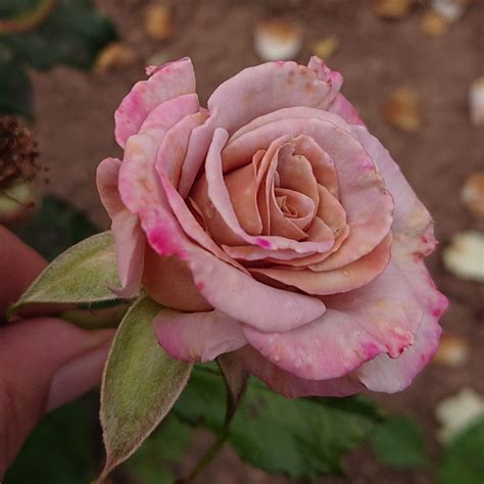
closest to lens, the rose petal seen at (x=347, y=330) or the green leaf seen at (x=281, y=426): The rose petal
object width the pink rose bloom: 0.08 metres
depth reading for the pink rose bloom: 0.23 metres
